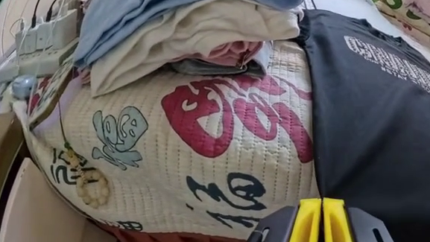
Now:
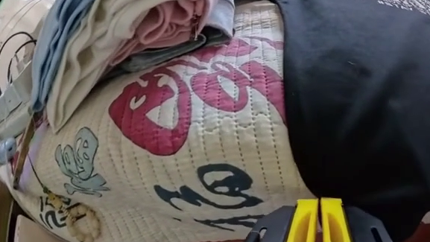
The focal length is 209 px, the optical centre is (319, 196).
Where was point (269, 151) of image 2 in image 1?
[283, 174]
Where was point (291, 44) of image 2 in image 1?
[312, 98]
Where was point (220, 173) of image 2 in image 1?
[244, 181]
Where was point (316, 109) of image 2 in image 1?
[322, 154]
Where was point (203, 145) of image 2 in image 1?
[239, 158]
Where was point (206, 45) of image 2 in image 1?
[244, 73]
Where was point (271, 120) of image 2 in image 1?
[290, 153]
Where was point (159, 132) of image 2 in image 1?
[206, 137]
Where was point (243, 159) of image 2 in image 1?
[264, 175]
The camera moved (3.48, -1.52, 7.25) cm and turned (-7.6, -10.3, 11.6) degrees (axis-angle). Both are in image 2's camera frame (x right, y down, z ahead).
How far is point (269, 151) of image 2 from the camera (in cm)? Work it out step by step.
Match in image 1: (283, 174)
Lens distortion: small
With the camera's turn undone = (283, 174) rotated by (7.6, 10.3, -11.6) degrees = (314, 150)
Parallax in x = 314 − 269 = 45 px
Pixels from centre = 314 − 319 = -5 px
Depth = (focal length × move right − pixels from centre × move ahead) / parallax = (209 × 3.48 − (-5) × 7.25) / 45 = (727.32 − (-36.25)) / 45 = 763.57 / 45 = 17.0 cm
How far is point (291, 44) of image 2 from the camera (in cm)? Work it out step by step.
Match in image 1: (312, 98)
Lens distortion: too large to triangulate
Depth by eye ≈ 17.7 cm
